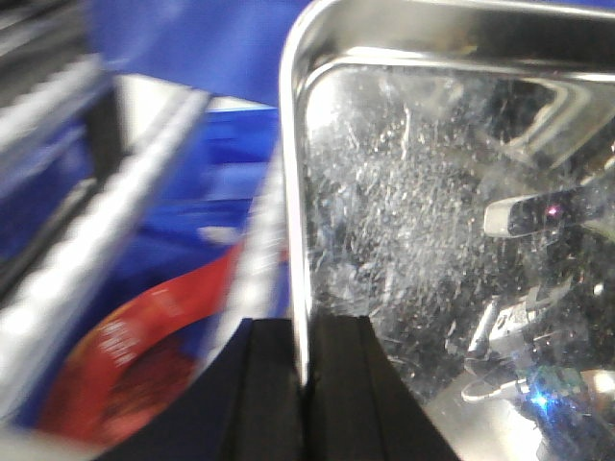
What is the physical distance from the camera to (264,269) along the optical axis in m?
0.405

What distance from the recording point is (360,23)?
0.548 feet

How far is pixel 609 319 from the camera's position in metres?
0.173

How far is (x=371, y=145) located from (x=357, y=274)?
0.046 metres

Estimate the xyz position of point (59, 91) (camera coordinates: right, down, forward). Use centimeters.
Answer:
(-25.6, -12.8, 51.8)

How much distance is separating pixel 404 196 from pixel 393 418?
104 mm

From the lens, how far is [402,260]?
6.58 inches

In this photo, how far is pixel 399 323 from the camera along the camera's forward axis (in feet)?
0.540

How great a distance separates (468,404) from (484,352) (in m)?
0.019

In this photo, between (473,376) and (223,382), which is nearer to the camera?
(223,382)

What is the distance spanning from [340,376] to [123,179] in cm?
45.5

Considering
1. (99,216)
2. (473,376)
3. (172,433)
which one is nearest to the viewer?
(172,433)

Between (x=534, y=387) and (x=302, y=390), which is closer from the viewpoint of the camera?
(x=302, y=390)

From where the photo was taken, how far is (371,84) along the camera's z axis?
0.173m

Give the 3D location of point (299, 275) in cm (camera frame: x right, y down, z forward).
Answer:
(0.1, 1.7, 12.4)

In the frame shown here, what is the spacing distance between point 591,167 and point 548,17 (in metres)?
0.062

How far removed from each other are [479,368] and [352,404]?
0.108m

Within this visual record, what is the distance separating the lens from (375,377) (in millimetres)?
87

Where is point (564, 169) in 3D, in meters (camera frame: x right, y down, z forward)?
(0.104, -0.016, 0.185)

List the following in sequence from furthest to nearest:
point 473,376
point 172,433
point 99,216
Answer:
point 99,216 → point 473,376 → point 172,433

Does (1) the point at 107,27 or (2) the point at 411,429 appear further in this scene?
(1) the point at 107,27

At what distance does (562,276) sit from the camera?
0.588 ft

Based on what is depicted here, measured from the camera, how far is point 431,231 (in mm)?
171
